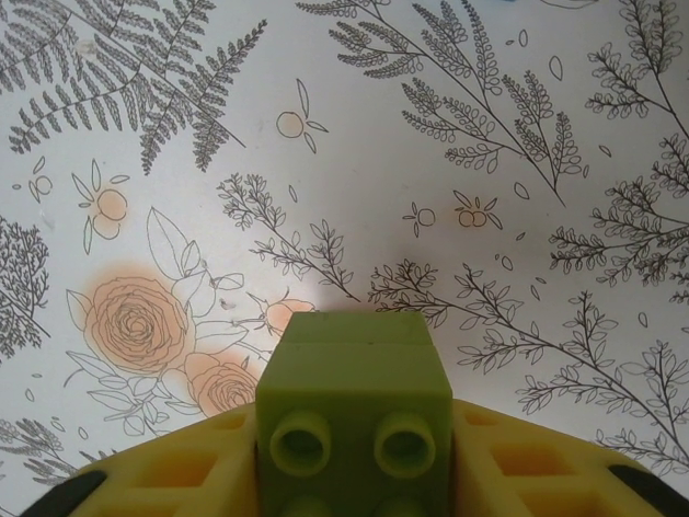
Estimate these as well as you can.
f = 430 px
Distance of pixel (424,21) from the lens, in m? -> about 0.125 metres
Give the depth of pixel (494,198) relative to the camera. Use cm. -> about 13.5 centimetres
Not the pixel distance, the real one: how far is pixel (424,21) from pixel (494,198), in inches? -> about 2.3 inches
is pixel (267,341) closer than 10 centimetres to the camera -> no
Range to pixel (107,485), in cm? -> about 6.1 centimetres
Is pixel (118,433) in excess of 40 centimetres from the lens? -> no
